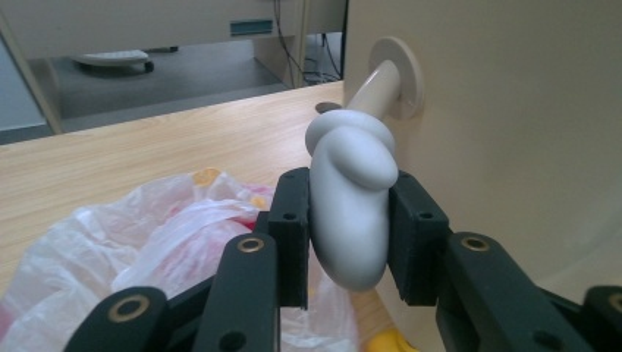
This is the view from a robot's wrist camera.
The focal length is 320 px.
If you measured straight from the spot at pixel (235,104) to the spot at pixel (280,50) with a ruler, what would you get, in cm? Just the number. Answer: 138.0
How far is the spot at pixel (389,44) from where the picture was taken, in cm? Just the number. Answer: 15.6
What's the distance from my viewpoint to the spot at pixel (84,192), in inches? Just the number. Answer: 13.3
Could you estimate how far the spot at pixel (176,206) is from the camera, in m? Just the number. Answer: 0.325
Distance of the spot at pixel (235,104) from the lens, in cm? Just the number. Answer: 50.7
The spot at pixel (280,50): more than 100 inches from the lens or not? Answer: No.
